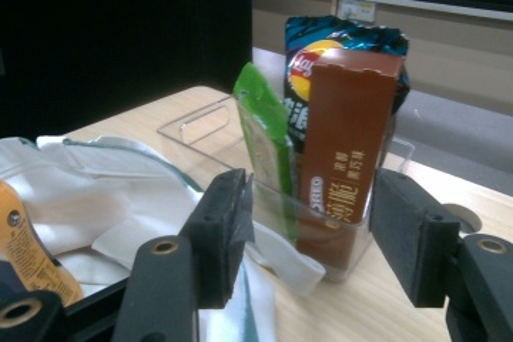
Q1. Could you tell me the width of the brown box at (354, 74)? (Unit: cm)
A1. around 5.4 cm

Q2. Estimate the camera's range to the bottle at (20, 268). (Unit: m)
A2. around 0.203 m

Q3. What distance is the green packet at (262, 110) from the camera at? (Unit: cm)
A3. around 25.9 cm

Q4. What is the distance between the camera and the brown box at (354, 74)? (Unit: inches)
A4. around 7.3 in

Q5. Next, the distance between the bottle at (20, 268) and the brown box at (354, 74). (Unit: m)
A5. around 0.249 m

